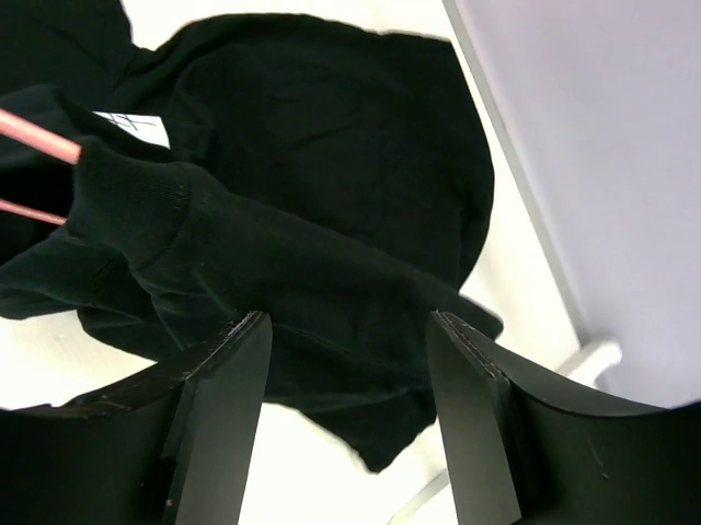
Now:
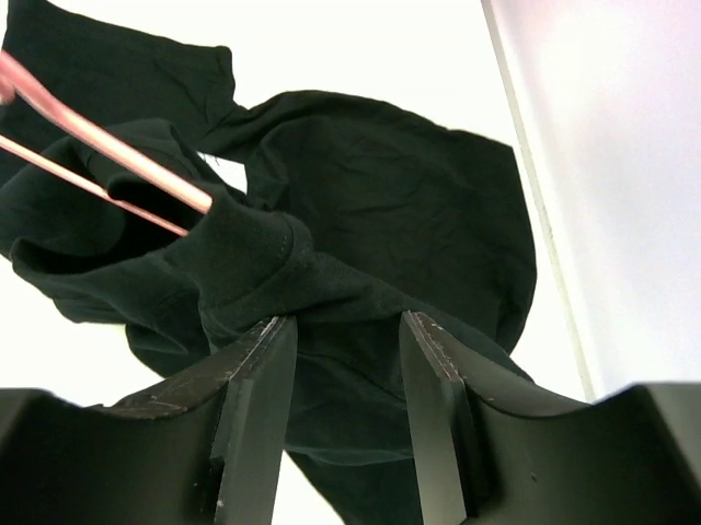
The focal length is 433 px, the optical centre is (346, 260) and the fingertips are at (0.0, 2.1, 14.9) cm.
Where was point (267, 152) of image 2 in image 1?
[185, 96]
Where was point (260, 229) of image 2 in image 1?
[146, 182]
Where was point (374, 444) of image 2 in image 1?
[338, 387]
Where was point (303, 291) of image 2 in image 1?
[219, 243]
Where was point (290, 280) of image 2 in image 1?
[200, 233]
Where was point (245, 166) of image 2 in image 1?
[162, 117]
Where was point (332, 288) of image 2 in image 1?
[249, 237]
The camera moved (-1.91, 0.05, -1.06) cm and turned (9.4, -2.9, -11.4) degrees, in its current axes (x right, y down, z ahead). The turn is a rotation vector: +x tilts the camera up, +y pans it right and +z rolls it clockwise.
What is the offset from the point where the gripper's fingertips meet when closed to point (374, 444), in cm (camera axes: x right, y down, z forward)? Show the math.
In image 1: (338, 387)
Lens distortion: small
With the camera's turn undone = (338, 387) rotated by (-9.4, 2.9, 11.4) degrees = (326, 466)
Parallax in x = 326 - 374 = -48 px
Pixels from centre = 326 - 346 = -20 px
Depth = (focal length * move right - pixels from centre * move ahead) / parallax = (433 * (-1.91) - (-20) * (-1.06)) / (-48) = (-827.03 - 21.2) / (-48) = -848.23 / (-48) = 17.7 cm
Right of the camera = (x - centre x) * depth / focal length = (374 - 346) * 17.7 / 433 = 1.1 cm
Down from the camera = (y - centre y) * depth / focal length = (444 - 260) * 17.7 / 433 = 7.5 cm
From the fingertips = (right, down, depth) - fingertips = (1.1, 7.5, 17.7) - (0.0, 2.1, 14.9) = (1.1, 5.4, 2.8) cm
Between the fingers? no
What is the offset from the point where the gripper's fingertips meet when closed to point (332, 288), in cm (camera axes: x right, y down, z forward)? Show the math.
In image 1: (249, 237)
Lens distortion: small
With the camera's turn undone = (249, 237) rotated by (-9.4, 2.9, 11.4) degrees = (271, 291)
Parallax in x = 271 - 332 = -61 px
Pixels from centre = 271 - 346 = -75 px
Depth = (focal length * move right - pixels from centre * move ahead) / parallax = (433 * (-1.91) - (-75) * (-1.06)) / (-61) = (-827.03 - 79.5) / (-61) = -906.53 / (-61) = 14.9 cm
Right of the camera = (x - centre x) * depth / focal length = (332 - 346) * 14.9 / 433 = -0.5 cm
Down from the camera = (y - centre y) * depth / focal length = (288 - 260) * 14.9 / 433 = 1.0 cm
From the fingertips = (right, down, depth) - fingertips = (-0.5, 1.0, 14.9) - (0.0, 2.1, 14.9) = (-0.5, -1.1, 0.0) cm
Between the fingers? maybe
